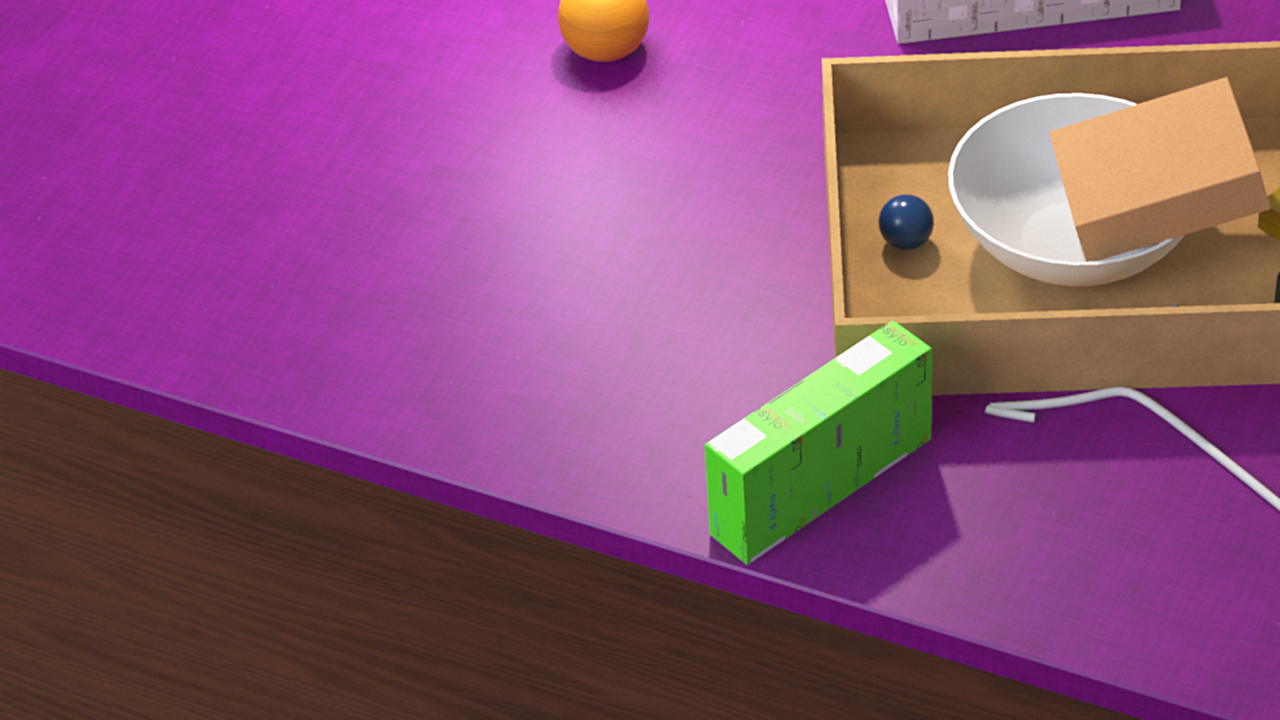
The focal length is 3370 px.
<question>Where along the depth axis is the ball at (906, 222), counting from the camera?</question>
<answer>~2.56 m</answer>
<question>Less than 2 m from the camera: is that where point (701, 586) is? (yes/no)</question>
<answer>no</answer>
<question>Distance of point (1278, 153) relative to the ball at (906, 222)?</question>
<answer>~0.32 m</answer>
<question>From where this photo was taken, how far away is the box at (1158, 170)?</question>
<answer>~2.48 m</answer>
<question>Would you say point (836, 637) lies more than 7.1 m from where the camera is? (yes/no)</question>
<answer>no</answer>
<question>Point (768, 457) is less than 0.98 m from camera, true? (yes/no)</question>
<answer>no</answer>
<question>i need the depth for point (460, 62)</question>
<answer>~2.78 m</answer>
